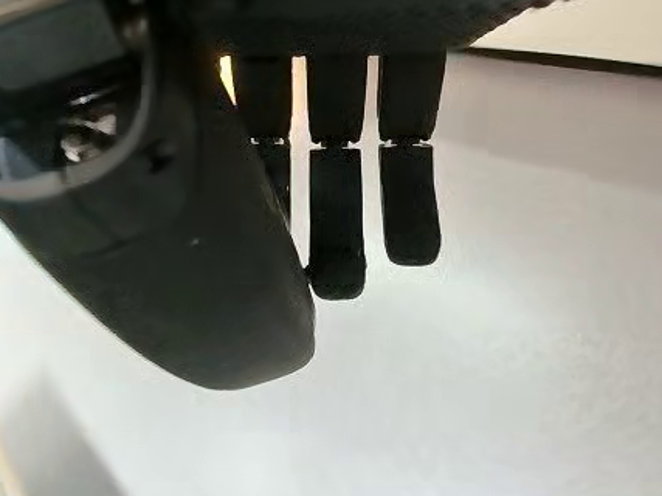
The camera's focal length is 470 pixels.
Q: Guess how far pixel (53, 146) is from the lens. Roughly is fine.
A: 2 inches
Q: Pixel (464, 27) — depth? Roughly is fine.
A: 3 inches
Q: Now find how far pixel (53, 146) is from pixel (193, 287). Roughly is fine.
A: 1 inch
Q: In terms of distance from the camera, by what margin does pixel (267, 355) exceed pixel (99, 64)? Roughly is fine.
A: 2 inches
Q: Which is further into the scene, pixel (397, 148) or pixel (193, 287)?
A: pixel (397, 148)
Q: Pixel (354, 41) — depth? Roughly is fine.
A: 3 inches
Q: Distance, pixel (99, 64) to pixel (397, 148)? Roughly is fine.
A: 4 inches
